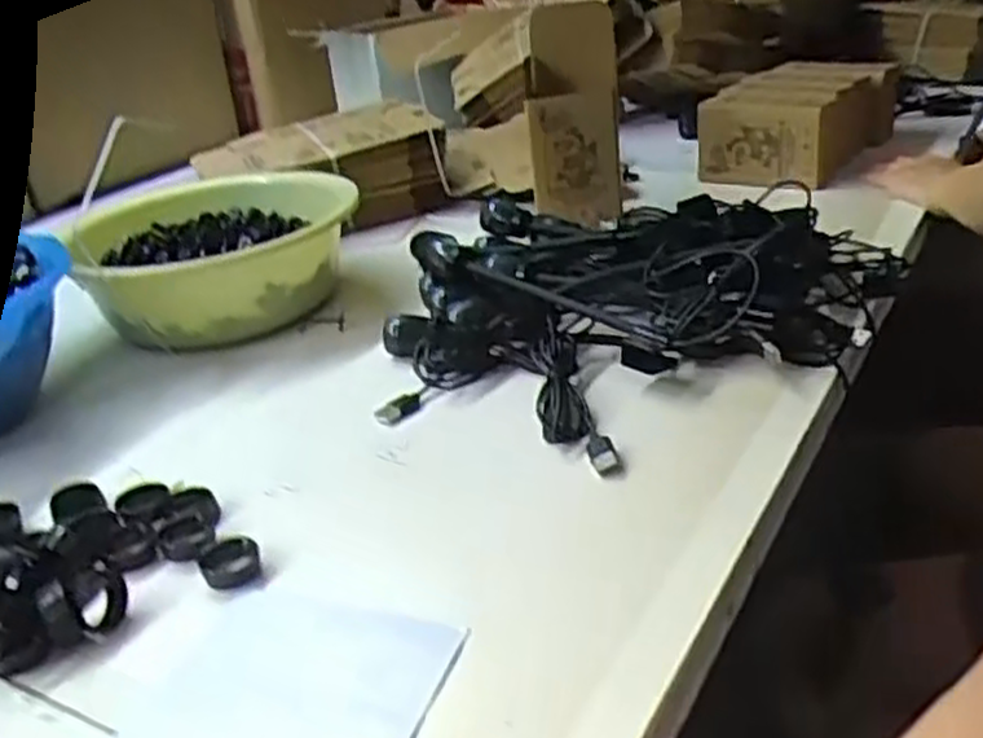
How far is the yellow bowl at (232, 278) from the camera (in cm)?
77.4
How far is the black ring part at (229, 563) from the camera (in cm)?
47.3
